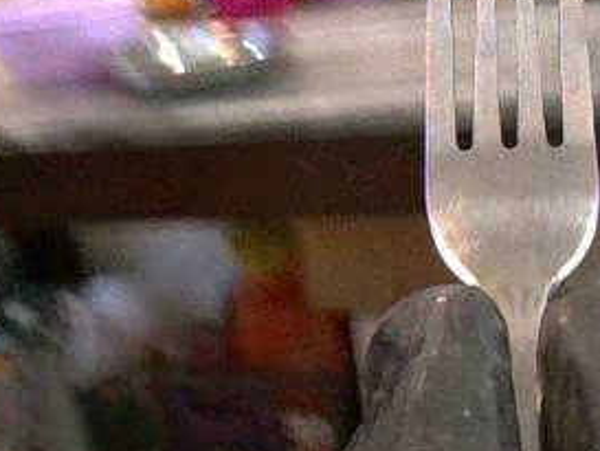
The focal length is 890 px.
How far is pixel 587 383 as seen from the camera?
71 mm

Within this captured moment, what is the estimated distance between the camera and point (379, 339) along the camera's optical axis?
9.4cm

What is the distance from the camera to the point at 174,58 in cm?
77.1

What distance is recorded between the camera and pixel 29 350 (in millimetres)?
1291

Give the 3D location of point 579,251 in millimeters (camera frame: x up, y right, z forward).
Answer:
(-3, 35, 109)

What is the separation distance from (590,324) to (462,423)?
0.020 m

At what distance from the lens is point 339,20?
3.112ft

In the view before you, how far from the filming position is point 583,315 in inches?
3.26

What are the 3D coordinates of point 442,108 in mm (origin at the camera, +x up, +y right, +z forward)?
(17, 20, 126)

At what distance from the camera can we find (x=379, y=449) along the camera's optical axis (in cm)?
6.9

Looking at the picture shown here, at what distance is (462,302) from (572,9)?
0.229 feet

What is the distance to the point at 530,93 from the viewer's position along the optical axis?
12.3 cm

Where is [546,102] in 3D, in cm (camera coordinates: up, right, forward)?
(1.8, 3.6, 12.8)

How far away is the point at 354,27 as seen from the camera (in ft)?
2.988
